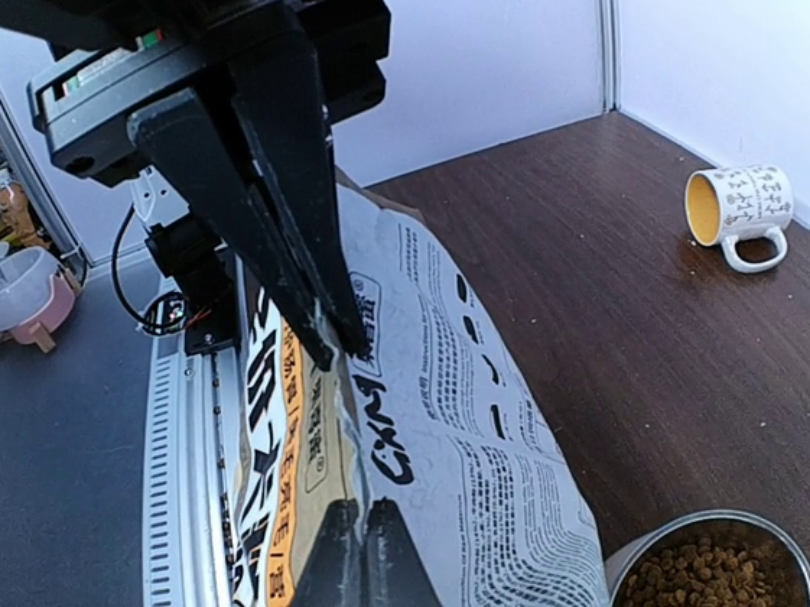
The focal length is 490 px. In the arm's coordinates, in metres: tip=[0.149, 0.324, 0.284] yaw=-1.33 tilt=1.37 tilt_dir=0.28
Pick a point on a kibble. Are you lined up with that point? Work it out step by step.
Kibble: at (703, 574)
Going straight down, the gripper lands: below the image
Gap right in the image ≈ 0.162 m
Gap up in the image ≈ 0.010 m
Image right, in the arm's axes = (cos(yaw), sin(yaw)) = (cos(-1.33), sin(-1.33)) = (0.238, -0.971)
Image up, in the arm's axes = (-sin(yaw), cos(yaw)) = (0.971, 0.238)
Move = gap right × image right + gap up × image up = 0.162 × (0.238, -0.971) + 0.010 × (0.971, 0.238) = (0.048, -0.155) m
Goal = tip + move = (0.149, 0.324) + (0.048, -0.155) = (0.197, 0.169) m
Length of the move = √(0.048² + (-0.155)²) = 0.162 m
Lined up (within 0.02 m)? 0.162 ≥ 0.02, so no
